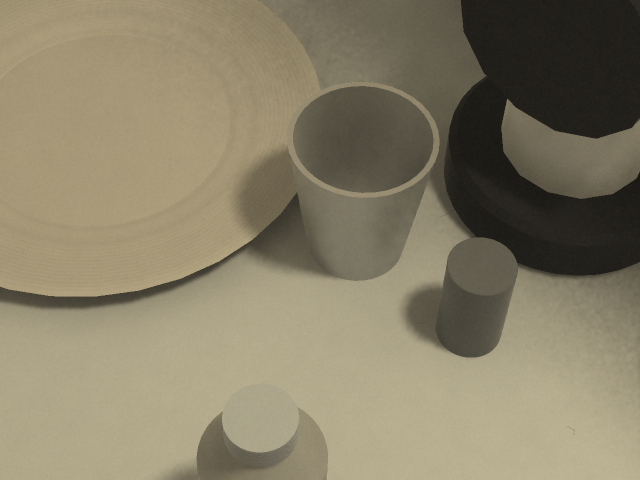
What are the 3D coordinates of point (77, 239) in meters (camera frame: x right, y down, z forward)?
(-0.131, 0.000, 0.641)

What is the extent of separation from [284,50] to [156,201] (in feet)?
0.42

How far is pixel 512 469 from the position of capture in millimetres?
575

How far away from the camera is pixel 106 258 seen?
629 mm

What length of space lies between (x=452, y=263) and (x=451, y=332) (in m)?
0.04

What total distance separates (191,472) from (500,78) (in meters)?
0.24

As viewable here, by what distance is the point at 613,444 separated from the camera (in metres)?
0.58

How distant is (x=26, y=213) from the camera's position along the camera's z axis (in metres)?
0.66

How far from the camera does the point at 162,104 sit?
70.5 cm

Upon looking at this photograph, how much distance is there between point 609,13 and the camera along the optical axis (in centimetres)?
49.9

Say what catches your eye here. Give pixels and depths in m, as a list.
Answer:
- cup [360,158]: 0.639 m

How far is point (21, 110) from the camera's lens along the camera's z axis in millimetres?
700

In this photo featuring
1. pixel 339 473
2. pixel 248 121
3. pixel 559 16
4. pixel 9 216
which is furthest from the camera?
pixel 248 121

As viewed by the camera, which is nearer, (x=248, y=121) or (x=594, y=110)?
(x=594, y=110)

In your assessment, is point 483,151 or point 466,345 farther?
point 483,151

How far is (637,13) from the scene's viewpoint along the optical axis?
48.9cm

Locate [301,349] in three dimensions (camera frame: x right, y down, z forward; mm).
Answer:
(-10, 56, 612)

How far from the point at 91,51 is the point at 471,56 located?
0.769 ft
